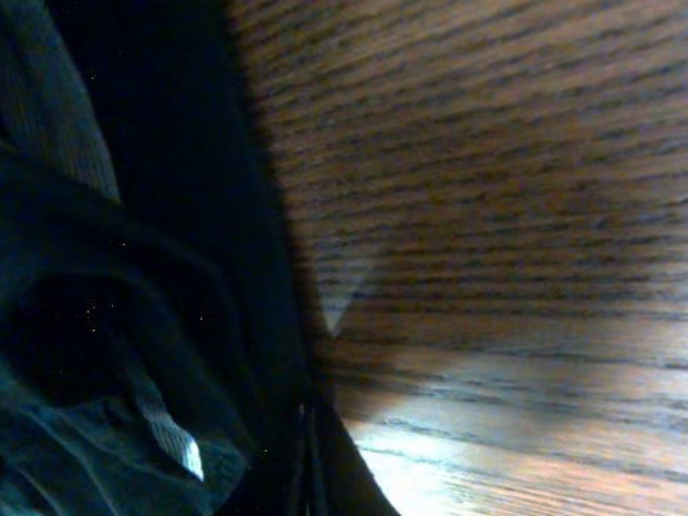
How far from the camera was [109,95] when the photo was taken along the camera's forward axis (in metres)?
0.067

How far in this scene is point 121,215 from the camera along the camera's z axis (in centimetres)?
7.7

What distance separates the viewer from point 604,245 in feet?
0.177

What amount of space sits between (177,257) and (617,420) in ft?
0.230

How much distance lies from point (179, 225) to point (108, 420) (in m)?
0.066

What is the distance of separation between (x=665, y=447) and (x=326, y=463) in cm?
4.6

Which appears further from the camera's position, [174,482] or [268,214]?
[174,482]

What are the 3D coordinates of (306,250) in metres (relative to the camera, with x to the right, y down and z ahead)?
(-0.006, -0.001, 0.074)

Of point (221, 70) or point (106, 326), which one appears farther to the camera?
point (106, 326)

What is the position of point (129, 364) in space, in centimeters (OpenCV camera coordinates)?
(-4.7, 2.3, 9.8)

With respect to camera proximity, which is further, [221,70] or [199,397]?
[199,397]

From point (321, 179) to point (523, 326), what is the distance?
3.4 cm

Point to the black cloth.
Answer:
(42, 287)

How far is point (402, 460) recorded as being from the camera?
9.4 centimetres

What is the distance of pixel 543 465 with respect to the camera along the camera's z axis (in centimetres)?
7.7

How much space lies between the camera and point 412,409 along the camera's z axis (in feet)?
0.275

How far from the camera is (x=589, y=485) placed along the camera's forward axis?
0.245ft

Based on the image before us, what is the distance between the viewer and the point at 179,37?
5.9cm
